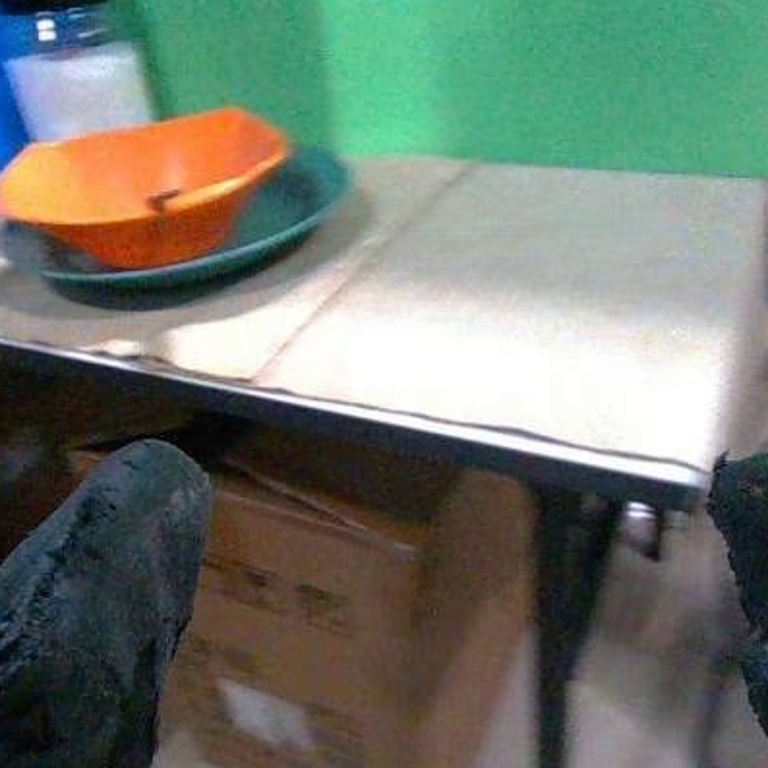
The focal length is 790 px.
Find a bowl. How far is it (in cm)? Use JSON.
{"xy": [163, 175], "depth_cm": 57.2}
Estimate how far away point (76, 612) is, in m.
0.068
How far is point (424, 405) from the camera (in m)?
0.362
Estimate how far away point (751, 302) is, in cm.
42.5
